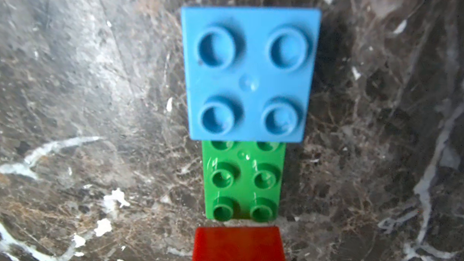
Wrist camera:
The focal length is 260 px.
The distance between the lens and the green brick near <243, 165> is 9.8 centimetres.
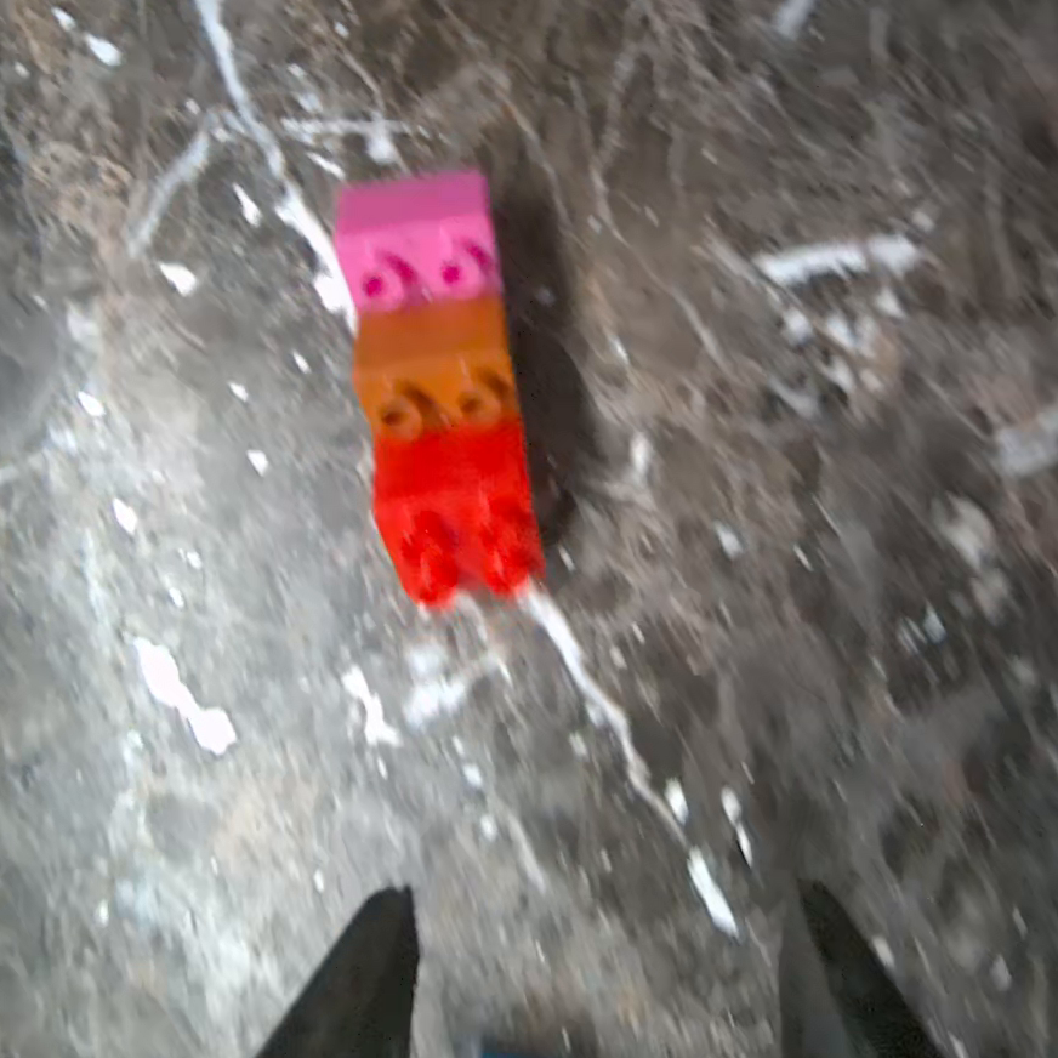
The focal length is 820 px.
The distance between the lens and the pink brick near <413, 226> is 16.2 centimetres.
